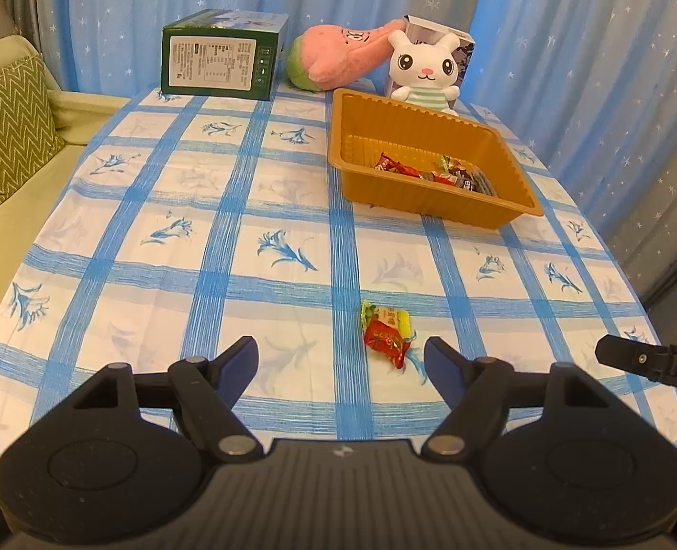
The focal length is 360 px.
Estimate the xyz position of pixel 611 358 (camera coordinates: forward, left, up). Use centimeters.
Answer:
(17.3, -17.2, -5.6)

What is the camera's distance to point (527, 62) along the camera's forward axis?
0.707 metres

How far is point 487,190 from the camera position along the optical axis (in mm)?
437

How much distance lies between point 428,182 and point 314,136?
0.219 meters

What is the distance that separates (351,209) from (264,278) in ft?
0.478

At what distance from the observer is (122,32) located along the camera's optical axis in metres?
0.803

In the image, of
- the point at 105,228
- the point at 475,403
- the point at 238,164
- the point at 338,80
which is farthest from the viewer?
the point at 338,80

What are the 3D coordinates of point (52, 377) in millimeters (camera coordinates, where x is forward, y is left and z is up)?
(207, 226, -85)

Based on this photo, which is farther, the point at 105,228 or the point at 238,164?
the point at 238,164

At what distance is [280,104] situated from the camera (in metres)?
0.563

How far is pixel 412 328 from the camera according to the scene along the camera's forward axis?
12.60 inches

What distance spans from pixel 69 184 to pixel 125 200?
9.1 cm

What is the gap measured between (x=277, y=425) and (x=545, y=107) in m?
0.981

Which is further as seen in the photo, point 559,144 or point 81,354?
point 559,144

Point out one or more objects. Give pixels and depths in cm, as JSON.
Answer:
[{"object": "green box", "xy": [223, 57], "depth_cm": 49.3}, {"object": "blue curtain", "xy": [591, 49], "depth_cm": 60.6}, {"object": "orange tray", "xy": [519, 179], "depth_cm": 43.3}, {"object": "white rabbit plush", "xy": [426, 71], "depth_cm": 52.4}, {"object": "pink plush", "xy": [338, 61], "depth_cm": 55.8}, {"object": "yellow-green snack packet", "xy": [390, 318], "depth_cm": 30.7}]

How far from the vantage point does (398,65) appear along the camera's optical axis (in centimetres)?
53.9

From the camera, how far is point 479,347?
0.317 m

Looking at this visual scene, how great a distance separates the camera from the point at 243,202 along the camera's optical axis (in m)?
0.383
